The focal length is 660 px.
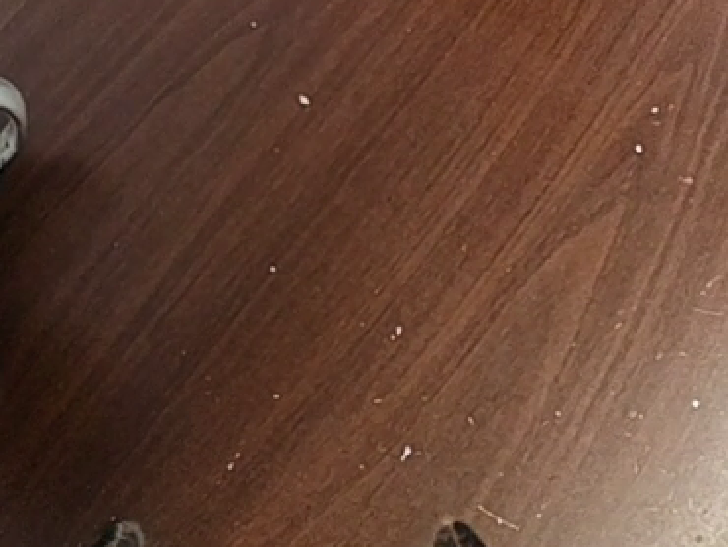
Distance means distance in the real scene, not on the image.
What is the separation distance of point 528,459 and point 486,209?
0.334 ft

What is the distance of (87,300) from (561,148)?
0.220m

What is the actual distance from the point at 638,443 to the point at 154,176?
239mm

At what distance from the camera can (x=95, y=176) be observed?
297mm

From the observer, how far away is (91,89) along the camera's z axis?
0.311m

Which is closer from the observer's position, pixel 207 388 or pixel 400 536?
pixel 400 536

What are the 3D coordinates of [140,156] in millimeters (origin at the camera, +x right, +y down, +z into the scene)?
(-105, -55, 296)

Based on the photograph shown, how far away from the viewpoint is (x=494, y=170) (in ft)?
0.901

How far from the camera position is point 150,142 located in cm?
29.8

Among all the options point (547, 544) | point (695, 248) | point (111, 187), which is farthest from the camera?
point (111, 187)

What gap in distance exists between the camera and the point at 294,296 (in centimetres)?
27.1

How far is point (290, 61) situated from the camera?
0.300 m

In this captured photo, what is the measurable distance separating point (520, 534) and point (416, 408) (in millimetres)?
65

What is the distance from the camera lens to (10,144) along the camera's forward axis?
277 mm

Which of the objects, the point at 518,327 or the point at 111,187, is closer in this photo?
the point at 518,327

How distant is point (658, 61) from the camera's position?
0.279 m

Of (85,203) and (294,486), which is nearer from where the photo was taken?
(294,486)

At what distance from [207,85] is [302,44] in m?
0.050

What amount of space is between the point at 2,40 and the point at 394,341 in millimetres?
283

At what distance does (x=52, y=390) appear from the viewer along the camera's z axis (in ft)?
0.890

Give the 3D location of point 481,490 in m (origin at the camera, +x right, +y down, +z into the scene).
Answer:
(0.046, 0.083, 0.243)

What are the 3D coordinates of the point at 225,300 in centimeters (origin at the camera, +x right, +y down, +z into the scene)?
(-5.8, 1.1, 27.4)

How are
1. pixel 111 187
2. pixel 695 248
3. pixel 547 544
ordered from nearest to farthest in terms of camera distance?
pixel 547 544, pixel 695 248, pixel 111 187
